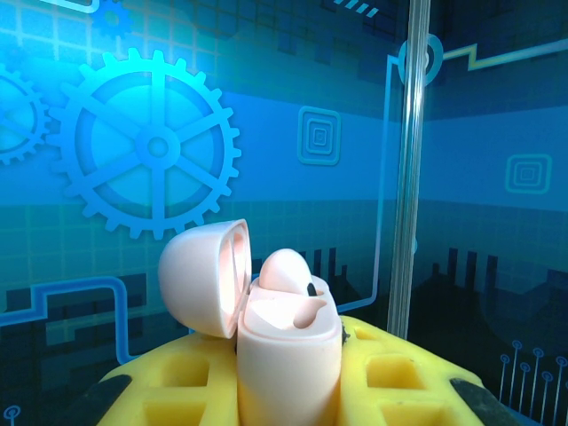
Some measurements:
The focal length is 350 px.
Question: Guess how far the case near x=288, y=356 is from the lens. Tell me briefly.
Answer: Maybe 0.057 metres.

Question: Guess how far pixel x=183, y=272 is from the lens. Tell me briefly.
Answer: Maybe 0.063 metres.

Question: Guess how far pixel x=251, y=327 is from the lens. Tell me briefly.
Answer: Maybe 0.061 metres.

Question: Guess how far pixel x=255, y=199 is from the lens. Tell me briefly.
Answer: Maybe 0.651 metres.

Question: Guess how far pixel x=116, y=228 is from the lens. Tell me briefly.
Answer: Maybe 0.518 metres.

